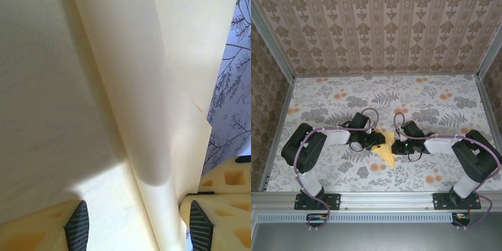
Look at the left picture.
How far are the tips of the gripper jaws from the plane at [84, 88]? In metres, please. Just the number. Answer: 0.048
